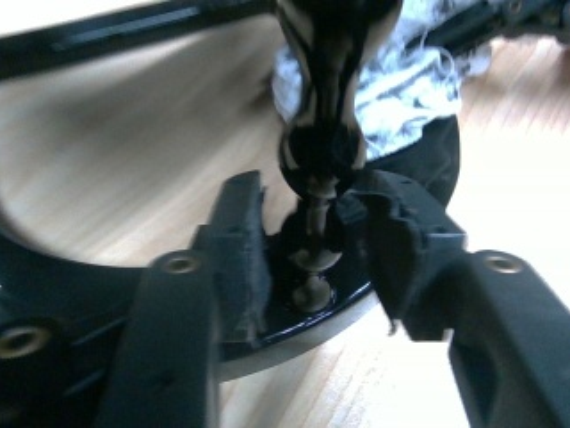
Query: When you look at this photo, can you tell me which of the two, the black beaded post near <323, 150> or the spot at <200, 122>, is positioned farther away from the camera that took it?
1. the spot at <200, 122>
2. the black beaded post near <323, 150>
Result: 1
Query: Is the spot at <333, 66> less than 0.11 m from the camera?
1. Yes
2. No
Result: 1
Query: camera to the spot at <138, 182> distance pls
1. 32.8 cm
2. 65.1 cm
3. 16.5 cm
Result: 3
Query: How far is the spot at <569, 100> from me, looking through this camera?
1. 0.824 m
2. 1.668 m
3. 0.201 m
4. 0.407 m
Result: 3
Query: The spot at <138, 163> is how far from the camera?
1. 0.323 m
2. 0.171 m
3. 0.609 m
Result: 2
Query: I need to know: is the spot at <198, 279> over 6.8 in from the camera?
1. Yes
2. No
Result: 2
